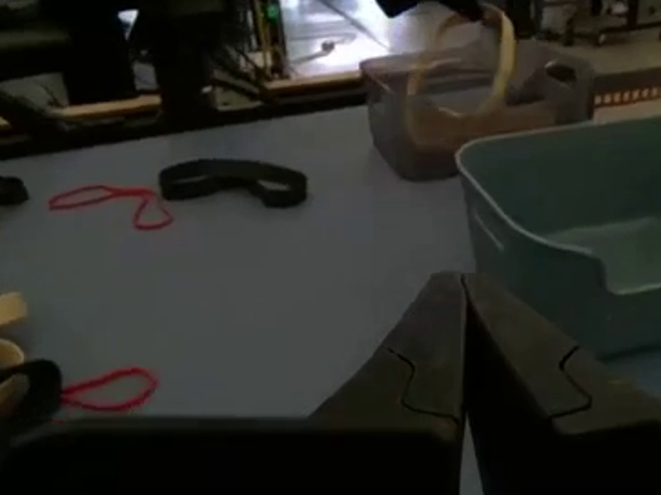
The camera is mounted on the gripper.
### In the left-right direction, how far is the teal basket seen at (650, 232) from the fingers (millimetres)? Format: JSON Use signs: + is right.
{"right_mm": 157}

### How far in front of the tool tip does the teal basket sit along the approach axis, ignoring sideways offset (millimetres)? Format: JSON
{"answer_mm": 283}

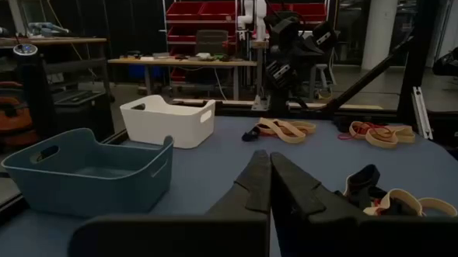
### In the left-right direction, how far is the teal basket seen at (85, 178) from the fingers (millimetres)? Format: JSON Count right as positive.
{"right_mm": -205}

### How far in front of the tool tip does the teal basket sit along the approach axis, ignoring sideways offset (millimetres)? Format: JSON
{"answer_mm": 159}

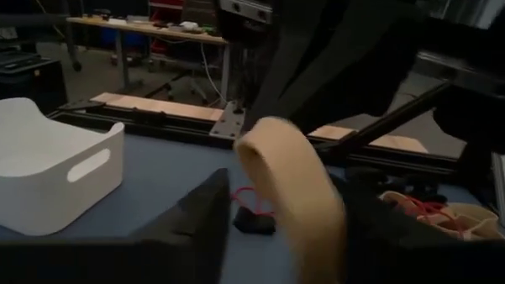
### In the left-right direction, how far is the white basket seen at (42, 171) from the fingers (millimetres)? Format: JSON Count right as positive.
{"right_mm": -199}

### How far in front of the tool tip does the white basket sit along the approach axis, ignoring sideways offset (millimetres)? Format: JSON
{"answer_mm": 120}

